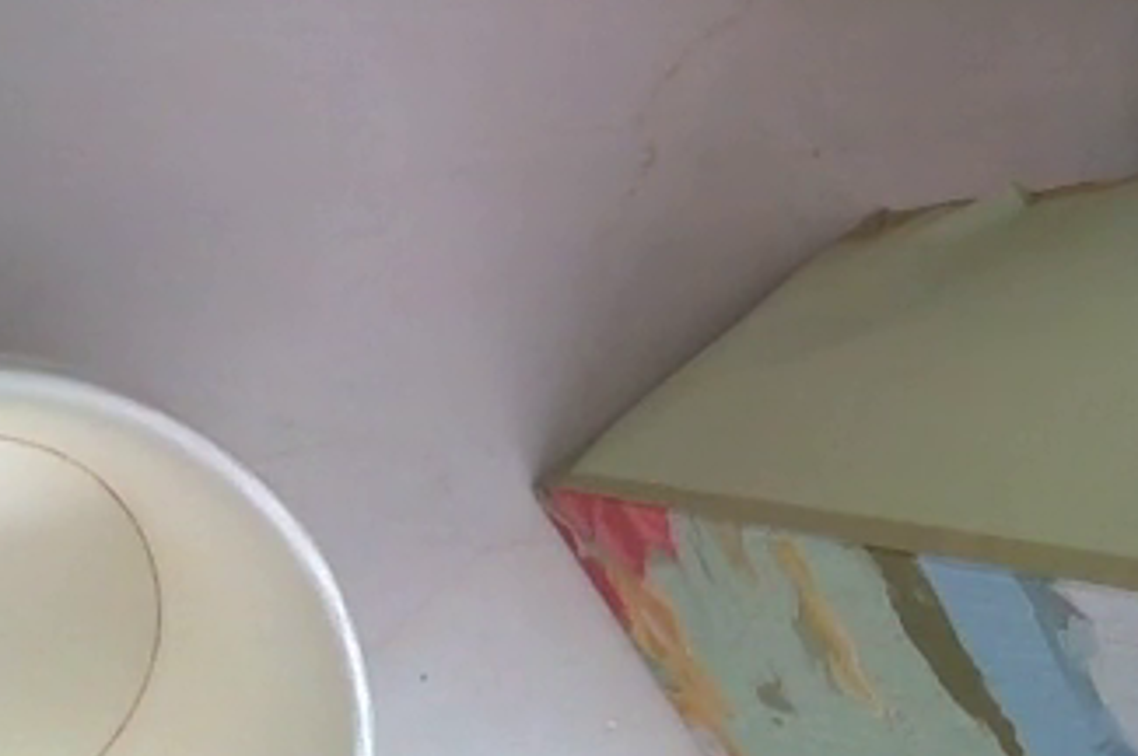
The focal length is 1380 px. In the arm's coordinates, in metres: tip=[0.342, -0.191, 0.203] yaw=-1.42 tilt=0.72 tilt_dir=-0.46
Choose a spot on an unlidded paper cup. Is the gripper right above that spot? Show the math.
Unlidded paper cup: at (131, 628)
Where the gripper would land: (365, 582)
Error right in the picture ≈ -0.014 m
Error up in the picture ≈ -0.017 m
Picture right, in the arm's axes = (cos(yaw), sin(yaw)) = (cos(-1.42), sin(-1.42)) = (0.150, -0.989)
Picture up, in the arm's axes = (-sin(yaw), cos(yaw)) = (0.989, 0.150)
Move = error right × picture right + error up × picture up = -0.014 × (0.150, -0.989) + (-0.017) × (0.989, 0.150) = (-0.019, 0.011) m
Goal = tip + move = (0.342, -0.191) + (-0.019, 0.011) = (0.323, -0.180) m
Length of the move = √((-0.019)² + 0.011²) = 0.022 m
Lined up (within 0.02 m)? 0.022 ≥ 0.02, so no
